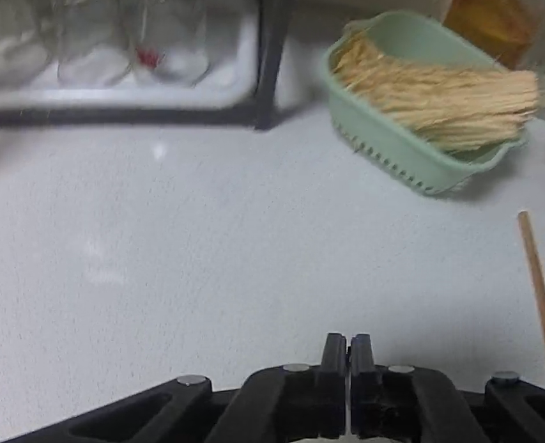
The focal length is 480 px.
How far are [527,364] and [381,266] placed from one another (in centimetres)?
11.8

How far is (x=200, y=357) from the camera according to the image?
0.254 m

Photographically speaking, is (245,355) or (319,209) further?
(319,209)

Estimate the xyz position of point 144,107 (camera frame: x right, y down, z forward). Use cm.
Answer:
(-9.1, -7.9, 32.4)

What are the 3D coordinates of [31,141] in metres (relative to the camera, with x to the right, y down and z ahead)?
(-0.177, -0.058, 0.316)

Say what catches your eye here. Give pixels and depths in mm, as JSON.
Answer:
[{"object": "wooden chopstick", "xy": [541, 305], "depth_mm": 295}]

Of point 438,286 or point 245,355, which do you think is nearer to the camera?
point 245,355

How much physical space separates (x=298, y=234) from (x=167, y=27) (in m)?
0.171

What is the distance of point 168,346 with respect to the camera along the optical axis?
0.255 metres

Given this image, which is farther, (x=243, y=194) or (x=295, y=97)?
(x=295, y=97)

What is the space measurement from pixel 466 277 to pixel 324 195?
0.110m

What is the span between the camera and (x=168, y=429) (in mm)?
75

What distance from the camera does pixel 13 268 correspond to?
266 mm

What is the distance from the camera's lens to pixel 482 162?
0.965 ft

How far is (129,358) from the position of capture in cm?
24.9

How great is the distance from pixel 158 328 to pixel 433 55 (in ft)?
0.951

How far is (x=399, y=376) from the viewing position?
0.316ft

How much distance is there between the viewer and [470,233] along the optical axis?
1.055 feet
